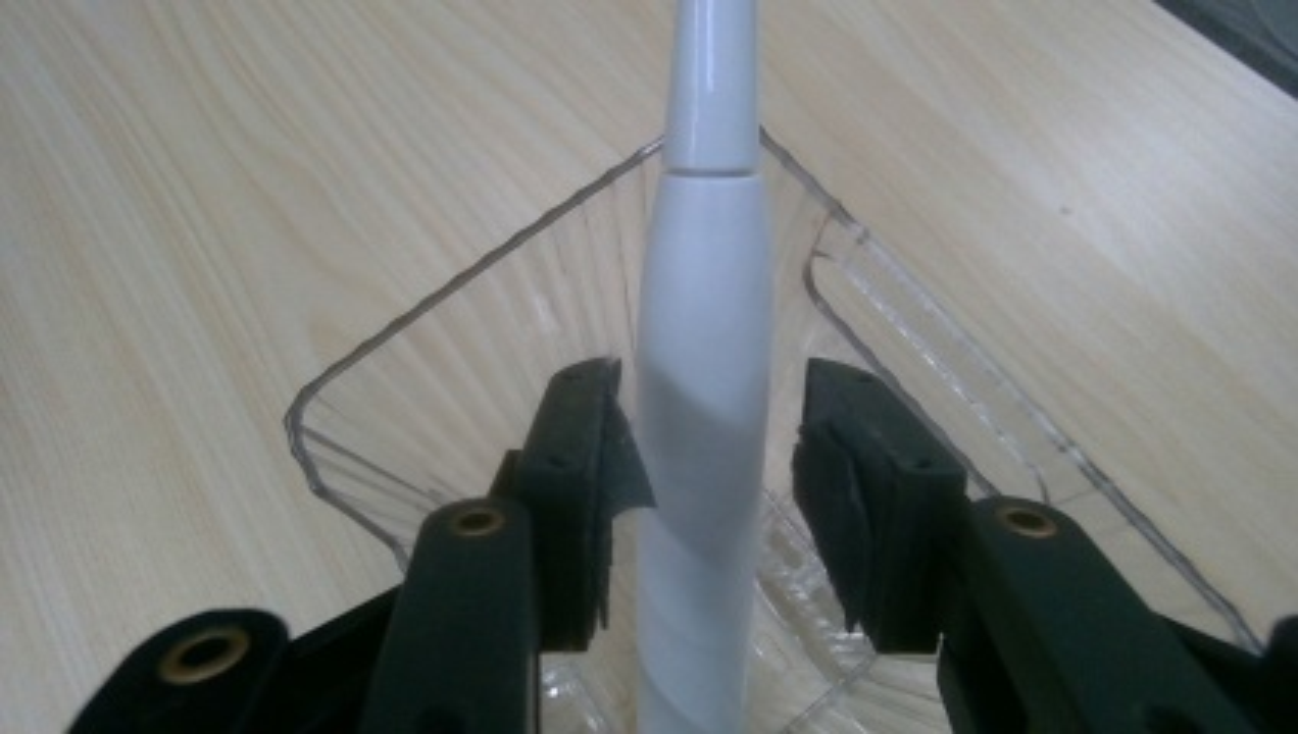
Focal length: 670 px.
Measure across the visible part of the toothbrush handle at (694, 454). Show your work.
True span ≈ 1.7 cm
Endpoints: (644, 454), (763, 454)
Span in the image = 763 - 644 = 119 px
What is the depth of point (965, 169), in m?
0.25
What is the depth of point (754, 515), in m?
0.10
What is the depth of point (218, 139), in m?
0.26
